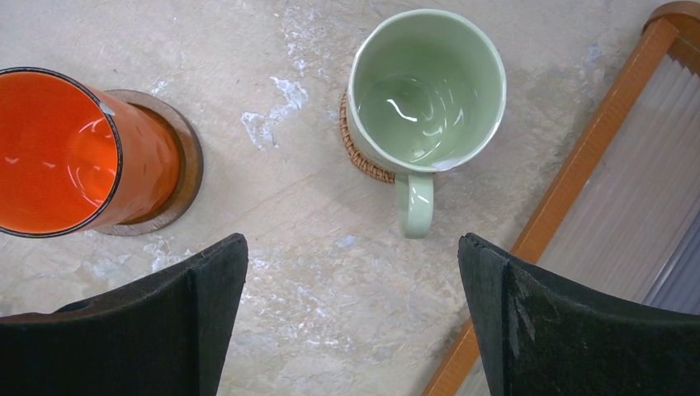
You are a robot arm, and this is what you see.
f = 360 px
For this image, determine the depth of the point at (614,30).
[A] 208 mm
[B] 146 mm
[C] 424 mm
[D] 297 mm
D
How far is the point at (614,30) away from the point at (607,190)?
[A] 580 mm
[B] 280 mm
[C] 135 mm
C
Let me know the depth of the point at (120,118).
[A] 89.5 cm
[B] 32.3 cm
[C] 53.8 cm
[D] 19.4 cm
D
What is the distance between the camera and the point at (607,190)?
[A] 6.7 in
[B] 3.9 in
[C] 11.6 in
C
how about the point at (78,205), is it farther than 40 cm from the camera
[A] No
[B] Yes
A
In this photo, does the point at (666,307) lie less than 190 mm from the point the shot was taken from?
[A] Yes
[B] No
B
